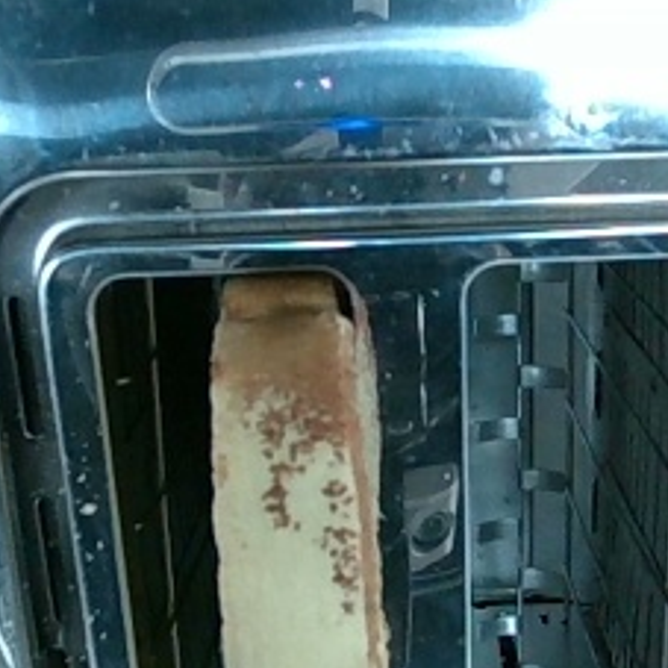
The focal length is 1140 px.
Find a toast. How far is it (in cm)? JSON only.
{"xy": [298, 616], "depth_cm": 13.7}
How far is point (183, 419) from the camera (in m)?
0.183
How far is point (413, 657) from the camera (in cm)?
17.5
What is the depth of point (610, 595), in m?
0.308
